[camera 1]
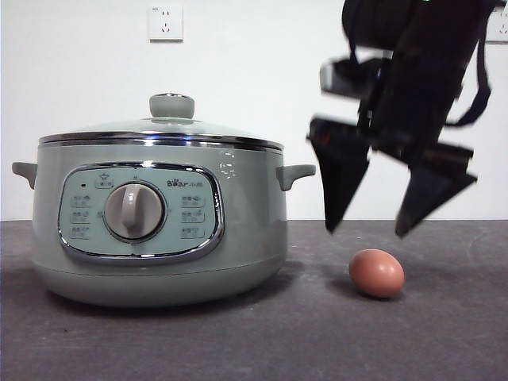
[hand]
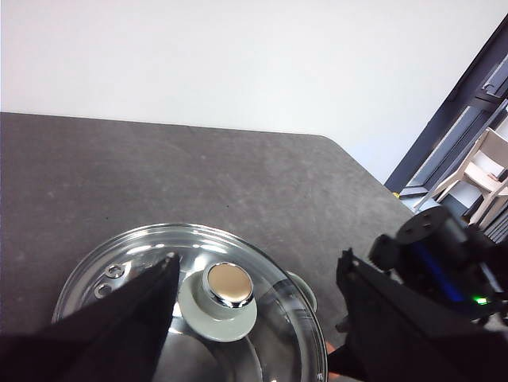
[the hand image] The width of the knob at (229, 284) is 6.0 centimeters.
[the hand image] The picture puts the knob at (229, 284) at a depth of 29.2 centimeters.
